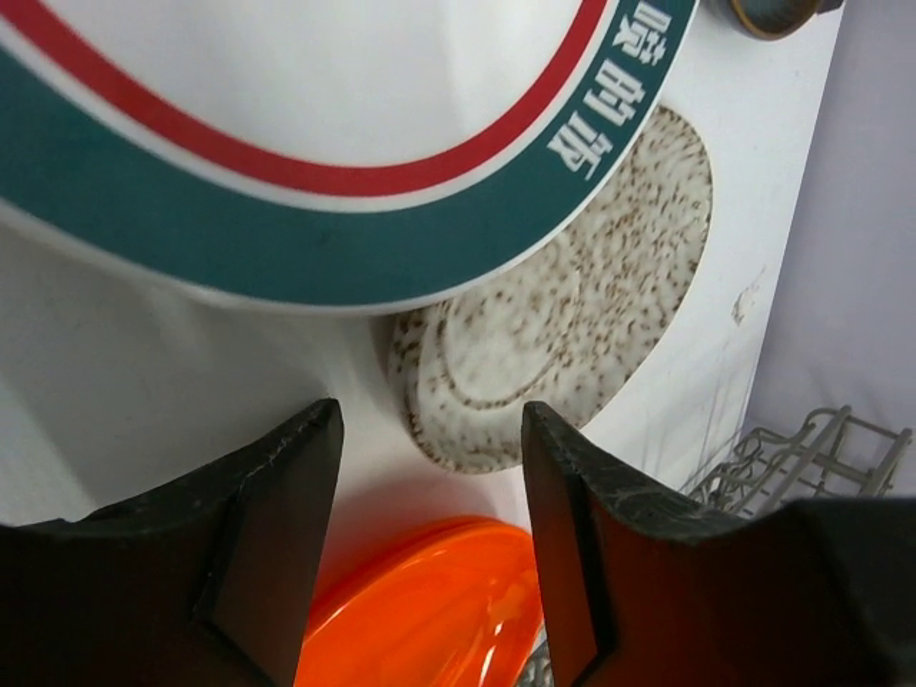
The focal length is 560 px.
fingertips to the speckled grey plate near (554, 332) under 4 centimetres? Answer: No
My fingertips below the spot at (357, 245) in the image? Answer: Yes
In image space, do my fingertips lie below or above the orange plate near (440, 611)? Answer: Above
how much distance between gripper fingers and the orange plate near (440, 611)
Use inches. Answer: 4 inches
